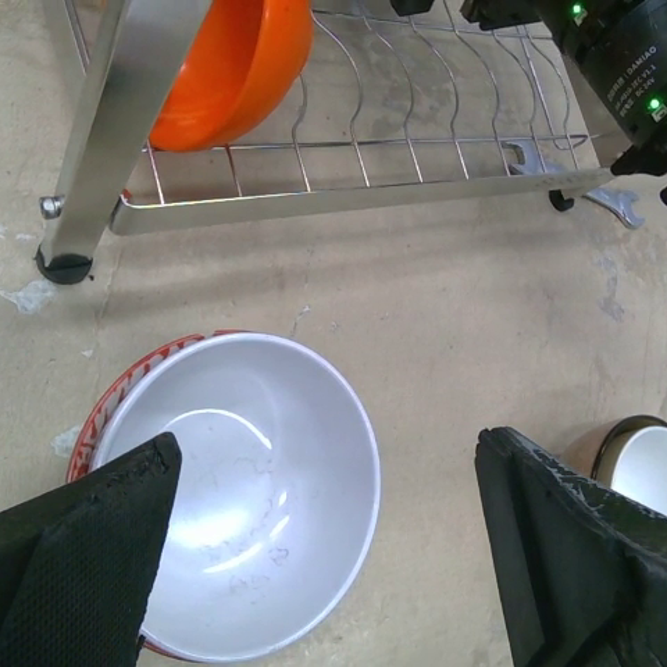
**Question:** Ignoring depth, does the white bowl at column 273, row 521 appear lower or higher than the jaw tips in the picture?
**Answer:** Lower.

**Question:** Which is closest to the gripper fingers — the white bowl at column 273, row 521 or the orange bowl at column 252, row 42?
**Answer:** The white bowl.

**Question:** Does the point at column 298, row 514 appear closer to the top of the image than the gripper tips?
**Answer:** No.

